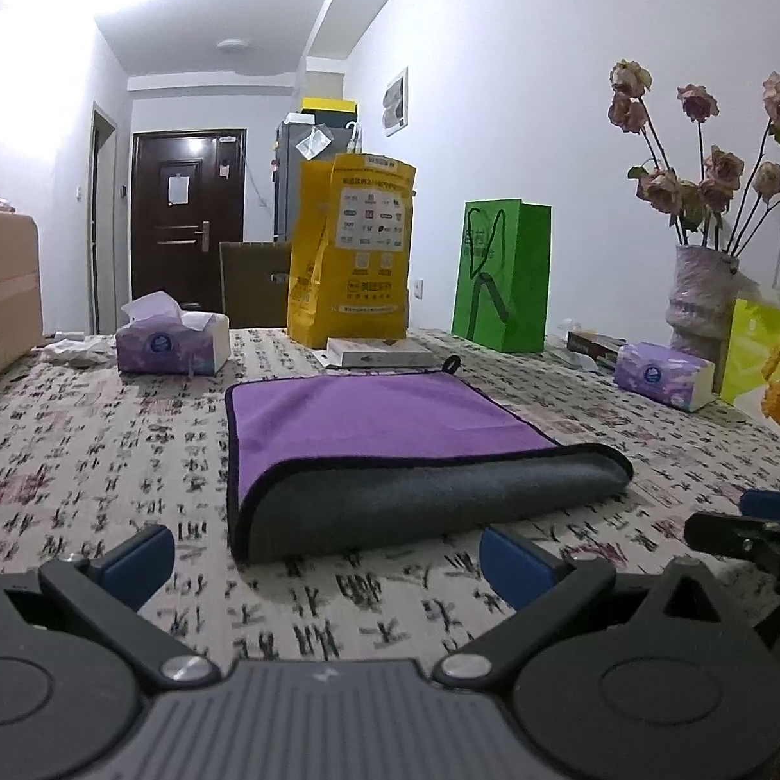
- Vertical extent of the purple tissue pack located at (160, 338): 82 mm
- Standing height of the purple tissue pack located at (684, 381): 61 mm
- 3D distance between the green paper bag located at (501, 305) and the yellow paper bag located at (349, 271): 277 mm
